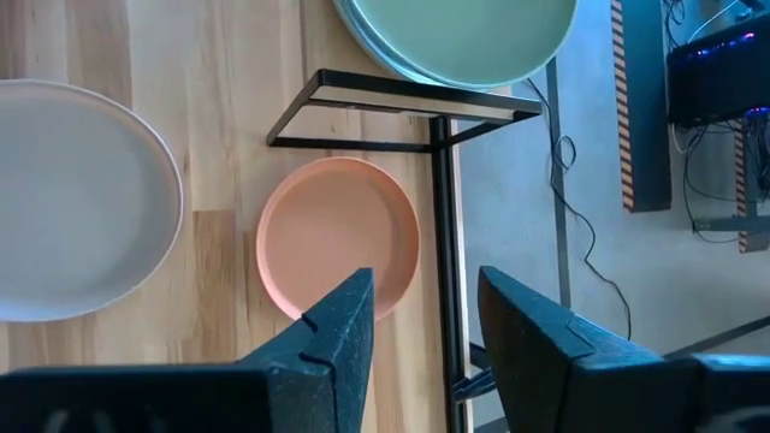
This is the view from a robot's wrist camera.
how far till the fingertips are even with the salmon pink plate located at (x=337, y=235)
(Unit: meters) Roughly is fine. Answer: 0.31 m
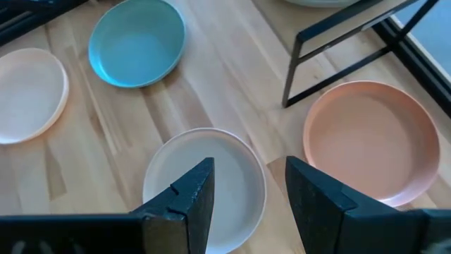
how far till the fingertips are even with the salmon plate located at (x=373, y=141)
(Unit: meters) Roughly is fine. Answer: 0.22 m
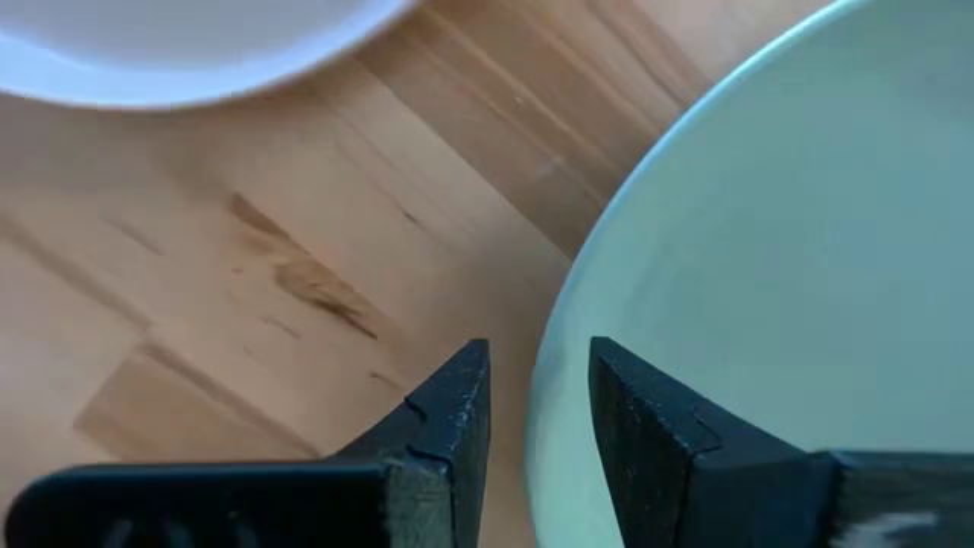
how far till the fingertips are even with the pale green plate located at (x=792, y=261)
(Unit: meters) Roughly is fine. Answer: 0.02 m
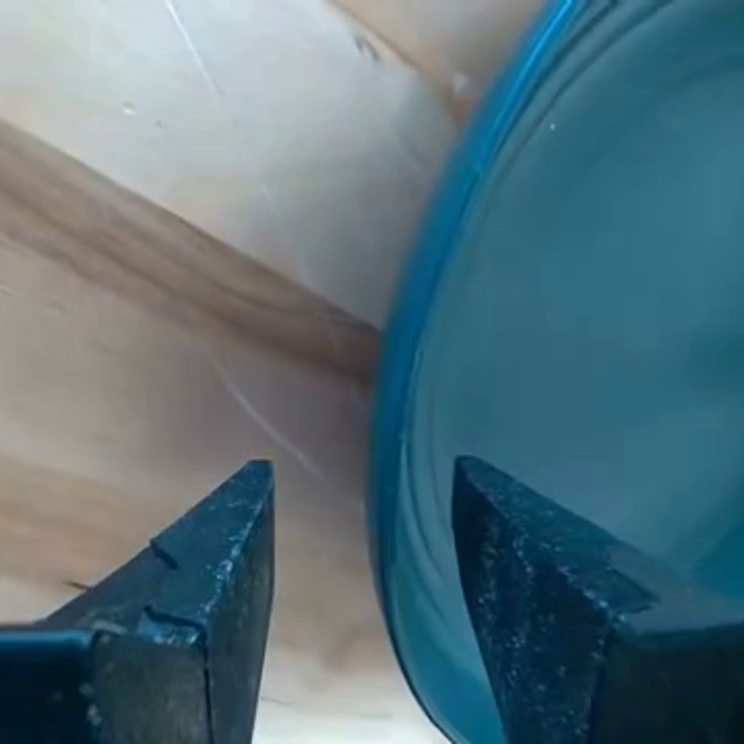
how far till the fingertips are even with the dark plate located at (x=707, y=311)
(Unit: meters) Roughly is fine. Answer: 0.05 m
